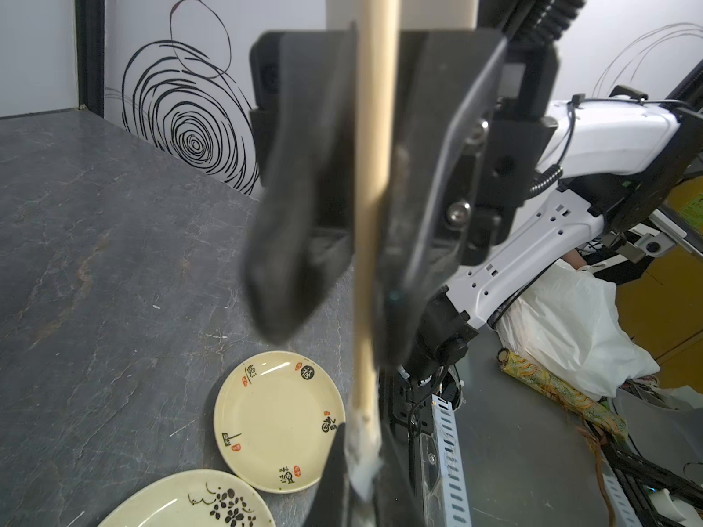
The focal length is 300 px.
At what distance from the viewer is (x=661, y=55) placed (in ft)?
1.59

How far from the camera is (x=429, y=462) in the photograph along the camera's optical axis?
38.9 centimetres

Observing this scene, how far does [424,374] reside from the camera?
45.6cm

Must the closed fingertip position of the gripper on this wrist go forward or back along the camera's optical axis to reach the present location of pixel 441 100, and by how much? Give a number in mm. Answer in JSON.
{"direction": "back", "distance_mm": 34}

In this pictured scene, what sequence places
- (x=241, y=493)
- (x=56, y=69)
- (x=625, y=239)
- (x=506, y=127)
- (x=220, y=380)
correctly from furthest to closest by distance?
(x=625, y=239) → (x=56, y=69) → (x=220, y=380) → (x=241, y=493) → (x=506, y=127)

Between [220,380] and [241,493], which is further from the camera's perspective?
[220,380]

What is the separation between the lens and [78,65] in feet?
1.95

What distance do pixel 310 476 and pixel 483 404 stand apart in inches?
13.80

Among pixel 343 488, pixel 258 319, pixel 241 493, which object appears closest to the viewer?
pixel 258 319

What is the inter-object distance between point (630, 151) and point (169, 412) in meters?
0.51

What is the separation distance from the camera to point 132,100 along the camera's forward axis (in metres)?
0.65

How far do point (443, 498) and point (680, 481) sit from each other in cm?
62.3

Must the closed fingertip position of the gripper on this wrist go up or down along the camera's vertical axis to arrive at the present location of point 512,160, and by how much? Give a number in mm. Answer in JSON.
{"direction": "up", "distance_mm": 84}

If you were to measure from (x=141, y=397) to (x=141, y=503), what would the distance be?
0.309 ft

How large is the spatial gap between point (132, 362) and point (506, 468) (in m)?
0.52

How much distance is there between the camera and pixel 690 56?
1.573 ft

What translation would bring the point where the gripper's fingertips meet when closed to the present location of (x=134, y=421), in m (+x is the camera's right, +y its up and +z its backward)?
(-0.211, -0.090, -0.193)

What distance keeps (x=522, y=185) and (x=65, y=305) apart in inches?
17.52

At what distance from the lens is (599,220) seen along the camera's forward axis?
0.33 metres

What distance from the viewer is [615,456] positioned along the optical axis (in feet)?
1.80

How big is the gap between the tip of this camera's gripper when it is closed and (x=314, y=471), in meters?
0.27

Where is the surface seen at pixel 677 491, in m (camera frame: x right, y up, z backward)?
(0.654, -0.427, -0.563)

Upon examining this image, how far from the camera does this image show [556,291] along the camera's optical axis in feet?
2.17

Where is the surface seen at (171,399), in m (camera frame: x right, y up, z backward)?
(-0.188, -0.134, -0.314)

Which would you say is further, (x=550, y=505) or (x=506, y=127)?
(x=550, y=505)

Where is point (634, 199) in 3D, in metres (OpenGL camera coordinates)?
(0.307, 0.066, -0.310)

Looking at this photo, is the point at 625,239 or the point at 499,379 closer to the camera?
the point at 499,379
